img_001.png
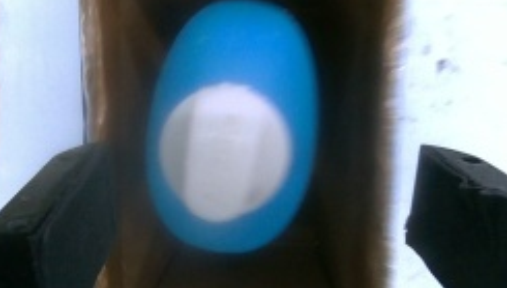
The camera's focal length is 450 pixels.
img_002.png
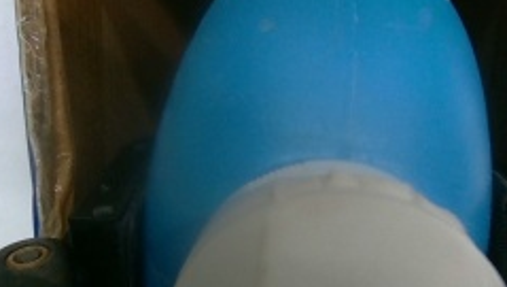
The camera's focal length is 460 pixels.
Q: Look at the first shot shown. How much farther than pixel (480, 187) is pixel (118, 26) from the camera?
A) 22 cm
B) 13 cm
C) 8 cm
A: C
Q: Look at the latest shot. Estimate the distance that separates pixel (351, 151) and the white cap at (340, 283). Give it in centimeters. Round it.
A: 2 cm
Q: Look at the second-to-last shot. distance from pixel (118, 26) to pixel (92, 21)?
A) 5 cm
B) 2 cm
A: B
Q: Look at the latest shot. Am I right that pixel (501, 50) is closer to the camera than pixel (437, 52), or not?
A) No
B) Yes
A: A
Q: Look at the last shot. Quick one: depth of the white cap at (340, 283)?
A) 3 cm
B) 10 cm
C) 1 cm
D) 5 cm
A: D
